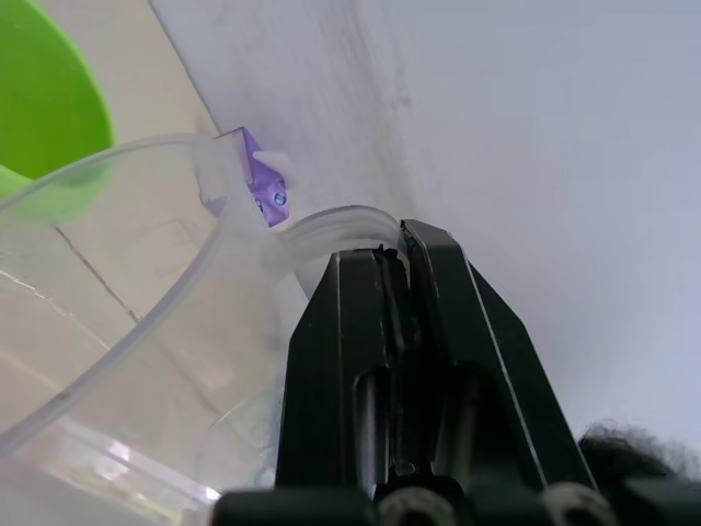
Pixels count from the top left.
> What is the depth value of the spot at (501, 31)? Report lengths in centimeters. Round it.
About 56 centimeters
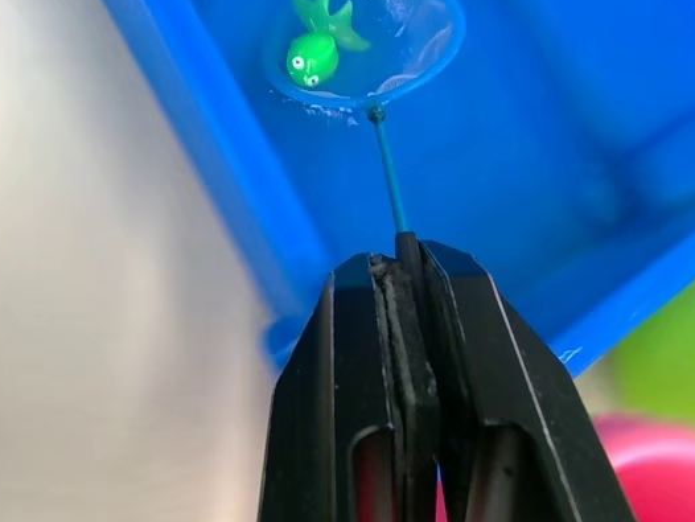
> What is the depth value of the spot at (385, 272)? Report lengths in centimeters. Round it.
About 8 centimeters
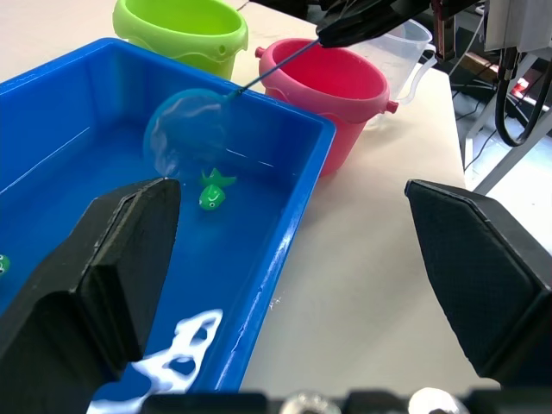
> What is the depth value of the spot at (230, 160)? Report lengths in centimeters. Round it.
About 29 centimeters
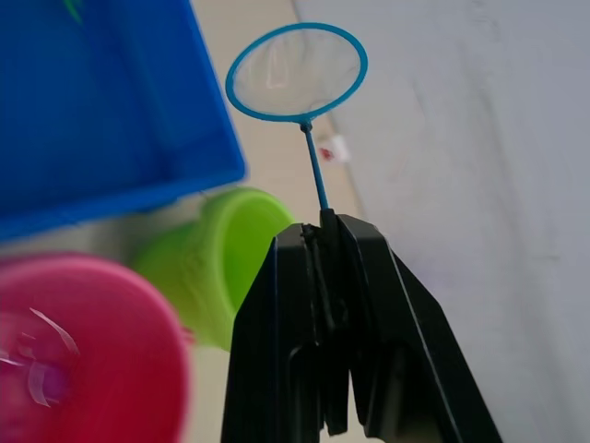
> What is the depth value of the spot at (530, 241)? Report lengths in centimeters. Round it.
About 58 centimeters
